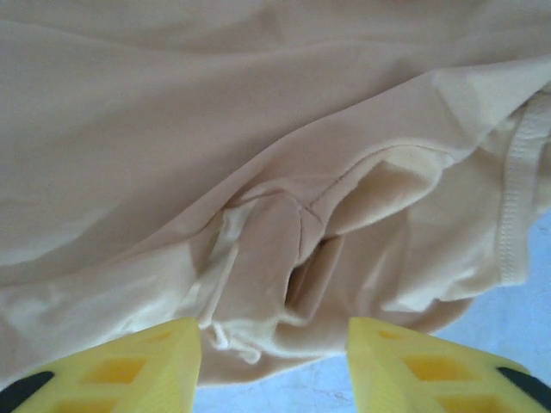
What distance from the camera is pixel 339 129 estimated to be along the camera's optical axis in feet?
0.477

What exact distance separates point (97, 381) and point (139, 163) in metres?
0.105

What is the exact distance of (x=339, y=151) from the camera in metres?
0.143

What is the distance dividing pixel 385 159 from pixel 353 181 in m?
0.018

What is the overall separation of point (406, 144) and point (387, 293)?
0.272 ft

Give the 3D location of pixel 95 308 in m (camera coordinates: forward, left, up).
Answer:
(0.129, 0.067, -0.039)

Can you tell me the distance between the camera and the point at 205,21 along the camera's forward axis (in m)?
0.154

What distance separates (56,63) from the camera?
137mm

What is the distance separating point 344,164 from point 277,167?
0.028m

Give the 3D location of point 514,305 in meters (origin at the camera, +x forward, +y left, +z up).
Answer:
(0.252, -0.184, -0.073)

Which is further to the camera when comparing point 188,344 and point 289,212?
point 289,212

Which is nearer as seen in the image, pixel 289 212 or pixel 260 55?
pixel 289 212

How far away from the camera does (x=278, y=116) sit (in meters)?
0.162

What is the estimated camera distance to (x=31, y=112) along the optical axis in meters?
0.136

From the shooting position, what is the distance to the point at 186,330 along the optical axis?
0.268ft

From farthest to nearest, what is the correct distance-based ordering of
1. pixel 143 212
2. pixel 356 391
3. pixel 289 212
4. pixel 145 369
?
1. pixel 143 212
2. pixel 289 212
3. pixel 356 391
4. pixel 145 369

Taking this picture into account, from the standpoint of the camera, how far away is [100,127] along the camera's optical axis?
145 mm

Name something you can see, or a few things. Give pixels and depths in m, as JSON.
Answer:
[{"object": "t-shirt", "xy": [215, 130], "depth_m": 0.161}]
